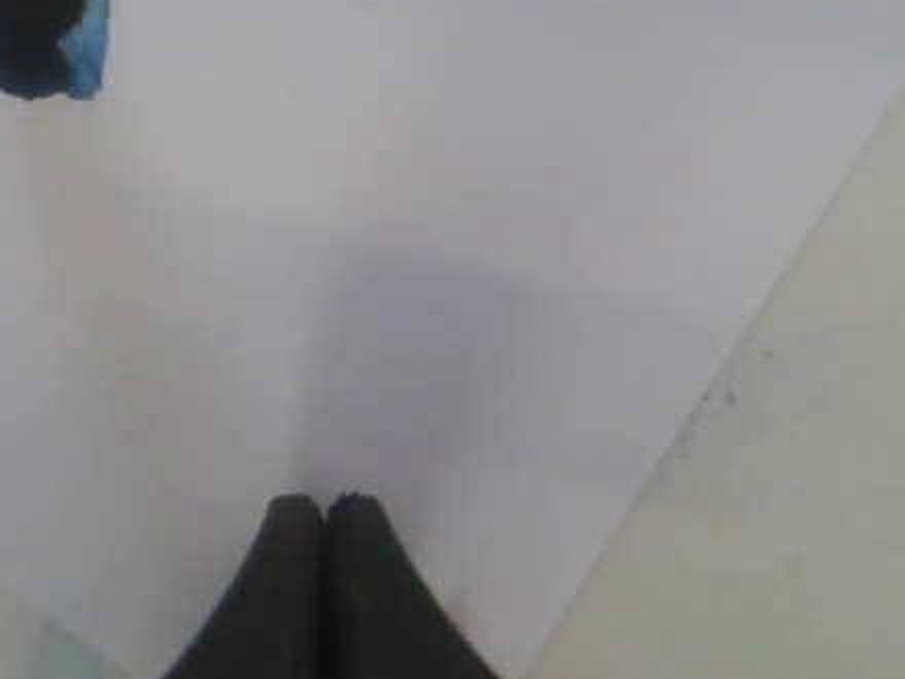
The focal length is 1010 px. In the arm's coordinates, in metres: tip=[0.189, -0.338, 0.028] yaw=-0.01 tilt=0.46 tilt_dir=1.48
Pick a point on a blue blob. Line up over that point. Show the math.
Blue blob: at (81, 44)
Spot straight below the gripper: (318, 558)
Offset right in the image ≈ -0.032 m
Offset up in the image ≈ 0.067 m
Image right, in the arm's axes = (cos(yaw), sin(yaw)) = (cos(-0.01), sin(-0.01)) = (1.000, -0.010)
Image up, in the arm's axes = (-sin(yaw), cos(yaw)) = (0.010, 1.000)
Move = offset right × image right + offset up × image up = -0.032 × (1.000, -0.010) + 0.067 × (0.010, 1.000) = (-0.031, 0.067) m
Target = tip + move = (0.189, -0.338) + (-0.031, 0.067) = (0.158, -0.271) m
Distance to move = √((-0.031)² + 0.067²) = 0.074 m
Lined up before the move (within 0.02 m)? 0.074 ≥ 0.02, so no
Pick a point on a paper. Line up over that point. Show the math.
Paper: at (457, 151)
Spot straight below the gripper: (318, 558)
Offset right in the image ≈ 0.018 m
Offset up in the image ≈ 0.054 m
Image right, in the arm's axes = (cos(yaw), sin(yaw)) = (cos(-0.01), sin(-0.01)) = (1.000, -0.010)
Image up, in the arm's axes = (-sin(yaw), cos(yaw)) = (0.010, 1.000)
Move = offset right × image right + offset up × image up = 0.018 × (1.000, -0.010) + 0.054 × (0.010, 1.000) = (0.019, 0.054) m
Target = tip + move = (0.189, -0.338) + (0.019, 0.054) = (0.208, -0.284) m
Distance to move = √(0.019² + 0.054²) = 0.057 m
Lined up before the move (within 0.02 m)? 0.057 ≥ 0.02, so no
